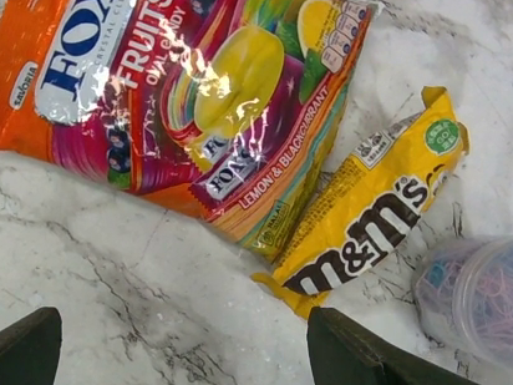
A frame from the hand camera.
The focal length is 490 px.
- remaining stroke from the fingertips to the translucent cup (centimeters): 4.2
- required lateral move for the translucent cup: right
